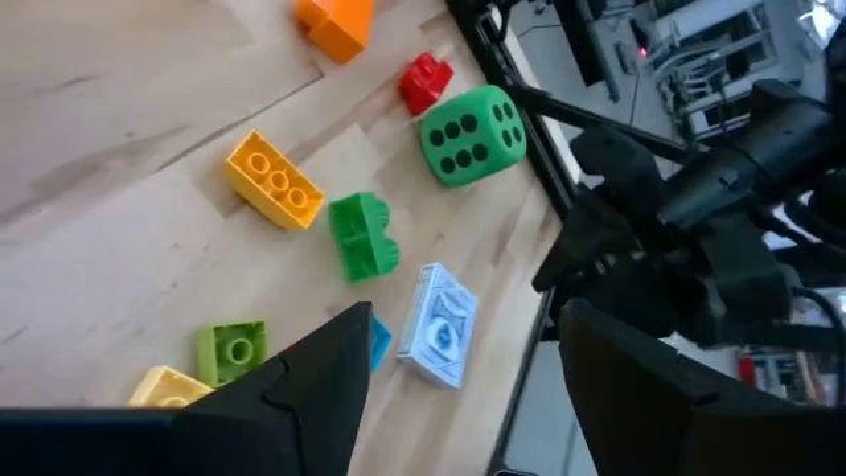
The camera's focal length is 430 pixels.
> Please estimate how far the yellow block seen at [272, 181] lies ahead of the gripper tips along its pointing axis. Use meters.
0.177 meters
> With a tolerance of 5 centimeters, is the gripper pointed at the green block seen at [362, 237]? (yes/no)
No
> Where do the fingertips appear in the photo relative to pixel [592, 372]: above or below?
Above
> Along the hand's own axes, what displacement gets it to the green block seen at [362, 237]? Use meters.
Left 0.057 meters, then down 0.048 meters, then forward 0.197 meters
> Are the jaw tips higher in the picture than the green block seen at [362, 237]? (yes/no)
No
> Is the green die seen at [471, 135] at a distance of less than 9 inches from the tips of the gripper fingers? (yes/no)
No
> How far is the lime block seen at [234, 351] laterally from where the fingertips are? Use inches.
Left 4.5 inches
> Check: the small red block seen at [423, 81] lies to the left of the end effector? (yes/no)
Yes
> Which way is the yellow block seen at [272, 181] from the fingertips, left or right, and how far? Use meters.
Left 0.110 meters
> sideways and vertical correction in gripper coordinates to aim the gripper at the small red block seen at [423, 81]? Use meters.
Left 0.014 meters, then up 0.060 meters
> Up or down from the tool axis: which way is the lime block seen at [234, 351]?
Down
